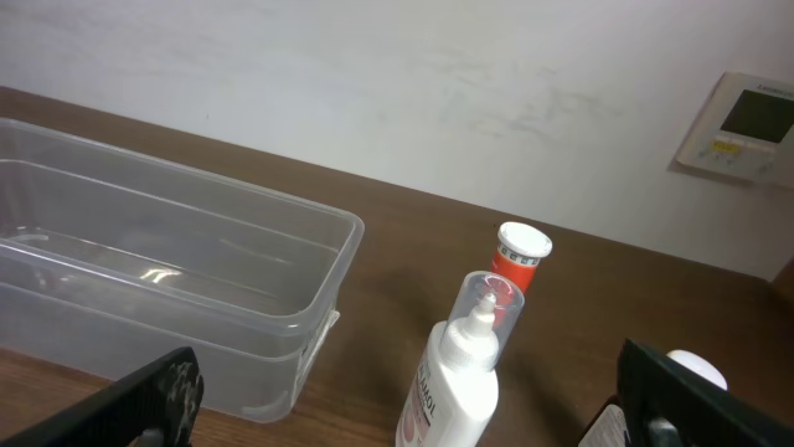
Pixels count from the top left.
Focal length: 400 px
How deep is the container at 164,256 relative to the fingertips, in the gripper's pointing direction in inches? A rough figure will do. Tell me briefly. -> Approx. 9 inches.
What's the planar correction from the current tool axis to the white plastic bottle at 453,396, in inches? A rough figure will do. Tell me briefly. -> Shift 1 inch right and 3 inches down.
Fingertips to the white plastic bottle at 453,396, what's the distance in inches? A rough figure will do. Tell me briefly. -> approx 4 inches
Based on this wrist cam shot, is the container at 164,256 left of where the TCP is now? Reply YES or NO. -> YES
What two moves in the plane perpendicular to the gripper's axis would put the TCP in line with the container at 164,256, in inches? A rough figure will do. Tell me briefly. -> It's 8 inches left and 4 inches down.
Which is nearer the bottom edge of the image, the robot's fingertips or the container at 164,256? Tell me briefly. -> The robot's fingertips are closer to the bottom edge than the container at 164,256.
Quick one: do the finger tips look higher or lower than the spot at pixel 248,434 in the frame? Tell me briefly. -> The finger tips are higher in the frame.
